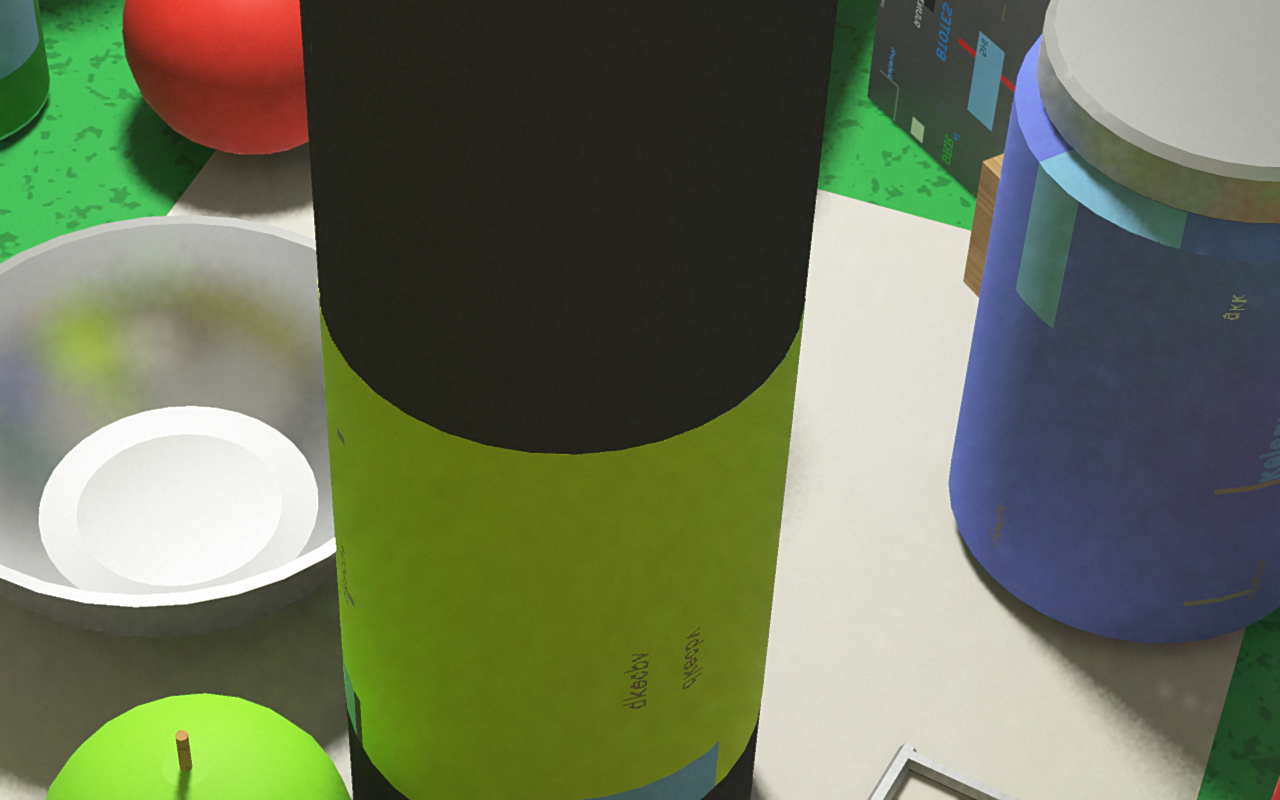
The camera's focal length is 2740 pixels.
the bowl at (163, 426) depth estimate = 0.67 meters.
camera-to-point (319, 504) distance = 0.66 meters.
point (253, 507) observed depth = 0.66 meters.
